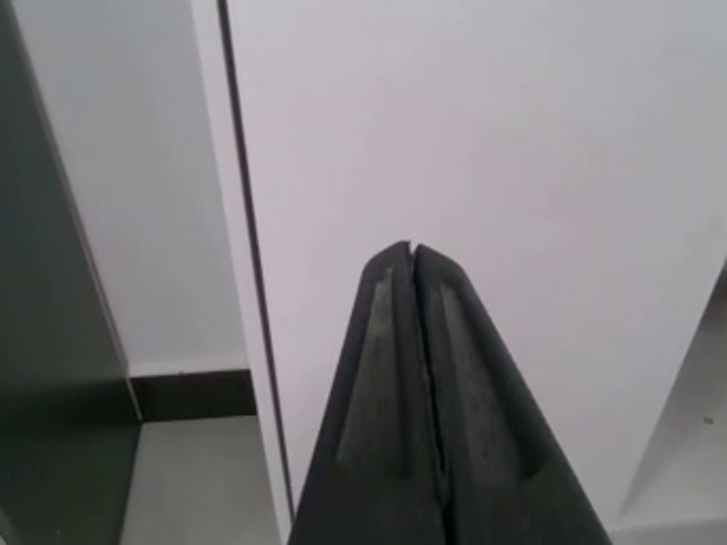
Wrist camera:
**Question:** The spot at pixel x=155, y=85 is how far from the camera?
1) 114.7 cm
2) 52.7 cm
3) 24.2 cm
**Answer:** 2

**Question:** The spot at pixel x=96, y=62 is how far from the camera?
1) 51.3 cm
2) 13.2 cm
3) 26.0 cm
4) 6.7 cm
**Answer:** 1

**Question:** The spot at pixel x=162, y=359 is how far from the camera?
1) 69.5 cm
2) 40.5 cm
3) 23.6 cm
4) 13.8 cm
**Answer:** 1

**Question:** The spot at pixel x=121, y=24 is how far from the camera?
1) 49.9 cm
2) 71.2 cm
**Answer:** 1

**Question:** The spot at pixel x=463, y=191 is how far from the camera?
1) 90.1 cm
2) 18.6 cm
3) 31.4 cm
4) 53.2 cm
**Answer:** 3

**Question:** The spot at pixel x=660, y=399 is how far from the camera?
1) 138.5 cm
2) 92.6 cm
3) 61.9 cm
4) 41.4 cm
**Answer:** 4

